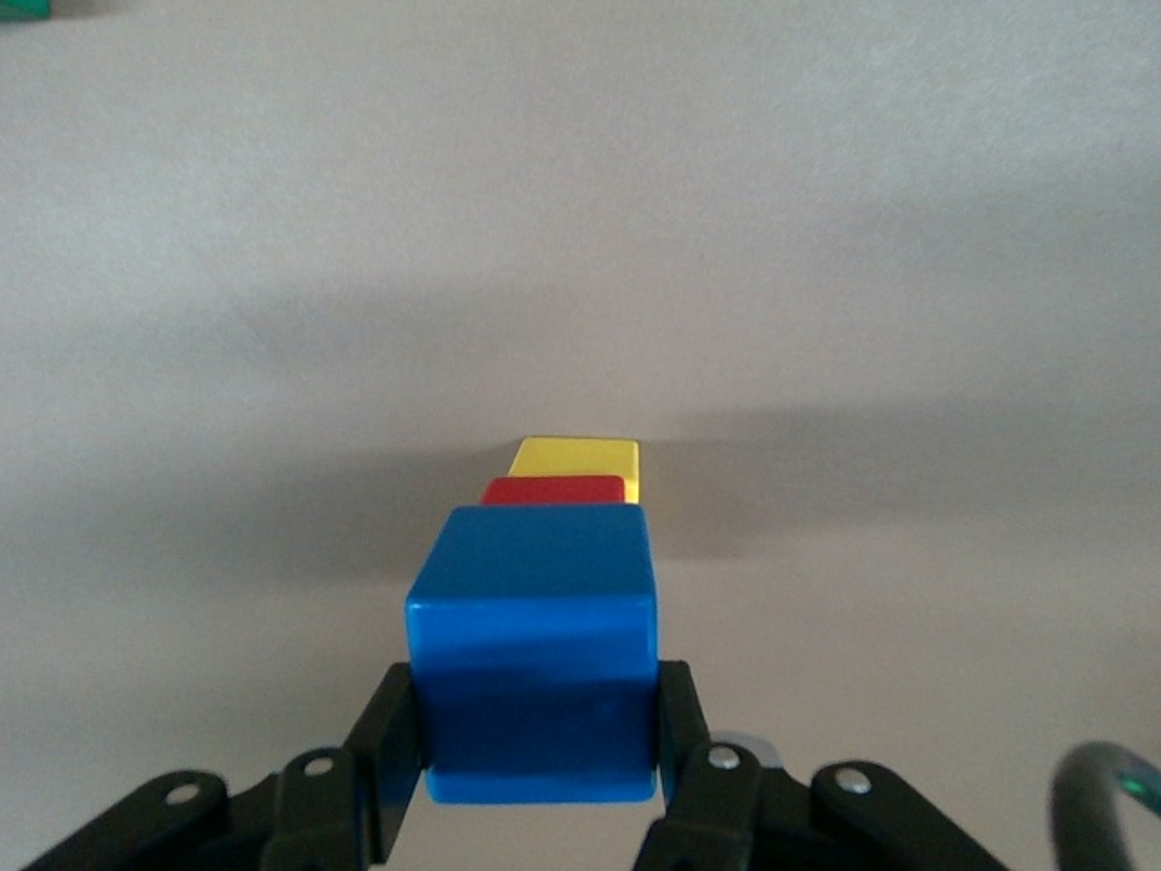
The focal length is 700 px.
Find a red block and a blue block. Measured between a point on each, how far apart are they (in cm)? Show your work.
Red block: at (570, 489), depth ~ 24.1 cm
Blue block: at (534, 597), depth ~ 13.9 cm
Offset in the image plane ~ 1.5 cm
Depth offset = 24.1 - 13.9 = 10.2 cm
Total distance = sqrt(offset in the image plane**2 + depth offset**2) = sqrt(1.5**2 + 10.2**2) = 10.3 cm
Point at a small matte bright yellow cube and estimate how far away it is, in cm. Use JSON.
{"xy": [546, 454], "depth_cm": 28.6}
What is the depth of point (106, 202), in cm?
28.4
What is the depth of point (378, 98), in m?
0.265
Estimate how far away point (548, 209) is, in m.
0.274
